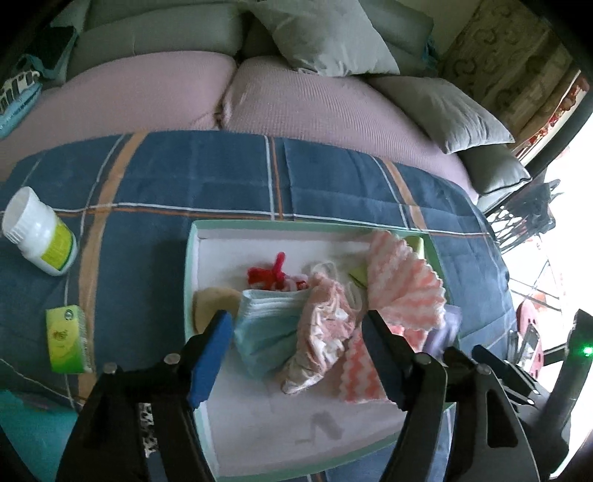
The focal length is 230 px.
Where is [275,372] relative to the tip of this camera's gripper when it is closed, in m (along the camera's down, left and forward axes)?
(0.060, 0.016, 0.036)

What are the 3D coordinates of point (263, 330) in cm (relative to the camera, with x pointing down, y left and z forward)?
(5.7, 2.4, 16.5)

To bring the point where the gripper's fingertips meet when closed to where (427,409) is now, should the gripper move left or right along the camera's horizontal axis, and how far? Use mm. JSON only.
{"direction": "right", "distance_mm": 41}

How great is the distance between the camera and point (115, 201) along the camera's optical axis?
0.630 ft

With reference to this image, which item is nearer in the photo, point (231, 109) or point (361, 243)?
point (361, 243)

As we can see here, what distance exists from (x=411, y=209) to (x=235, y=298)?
29.3cm

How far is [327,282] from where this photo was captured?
178 mm

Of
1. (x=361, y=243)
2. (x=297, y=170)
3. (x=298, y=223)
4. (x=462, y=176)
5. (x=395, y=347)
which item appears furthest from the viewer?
(x=462, y=176)

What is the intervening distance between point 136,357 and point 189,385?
14.1 centimetres

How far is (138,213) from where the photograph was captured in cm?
19.7

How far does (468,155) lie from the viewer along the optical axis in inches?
20.91

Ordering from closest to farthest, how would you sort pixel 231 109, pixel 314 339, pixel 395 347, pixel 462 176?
1. pixel 395 347
2. pixel 314 339
3. pixel 231 109
4. pixel 462 176

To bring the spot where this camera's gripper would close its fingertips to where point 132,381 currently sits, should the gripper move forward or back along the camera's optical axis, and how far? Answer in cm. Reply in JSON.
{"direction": "back", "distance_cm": 7.2}

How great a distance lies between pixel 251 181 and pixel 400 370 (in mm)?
244

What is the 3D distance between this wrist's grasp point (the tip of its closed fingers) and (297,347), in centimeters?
4.2

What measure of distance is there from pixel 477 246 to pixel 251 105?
510mm

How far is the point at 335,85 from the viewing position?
18.45 inches

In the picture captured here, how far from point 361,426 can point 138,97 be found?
63.2 centimetres

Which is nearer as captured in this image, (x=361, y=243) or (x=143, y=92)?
(x=361, y=243)

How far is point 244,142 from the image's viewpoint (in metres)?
0.288

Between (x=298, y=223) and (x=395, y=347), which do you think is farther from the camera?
(x=298, y=223)

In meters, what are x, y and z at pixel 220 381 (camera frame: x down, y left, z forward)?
(0.105, 0.062, 0.162)

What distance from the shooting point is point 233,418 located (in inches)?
5.92

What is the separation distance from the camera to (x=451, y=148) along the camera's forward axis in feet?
1.428

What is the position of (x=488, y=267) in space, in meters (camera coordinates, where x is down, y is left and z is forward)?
(0.024, -0.370, 0.319)

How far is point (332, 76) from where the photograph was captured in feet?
1.626

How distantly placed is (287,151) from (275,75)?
0.329 meters
